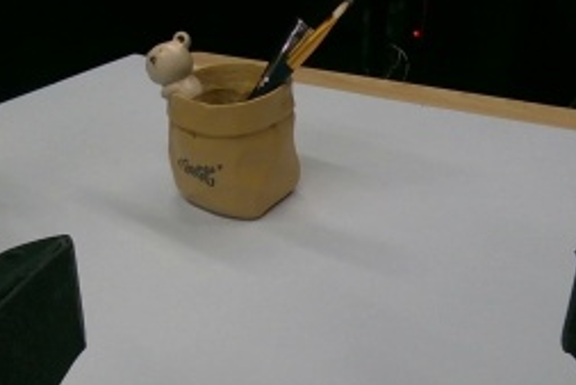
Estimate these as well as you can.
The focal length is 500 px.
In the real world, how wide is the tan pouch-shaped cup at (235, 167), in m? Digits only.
0.076
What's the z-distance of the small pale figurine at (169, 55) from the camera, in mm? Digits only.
277
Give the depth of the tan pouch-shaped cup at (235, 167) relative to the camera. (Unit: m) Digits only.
0.287
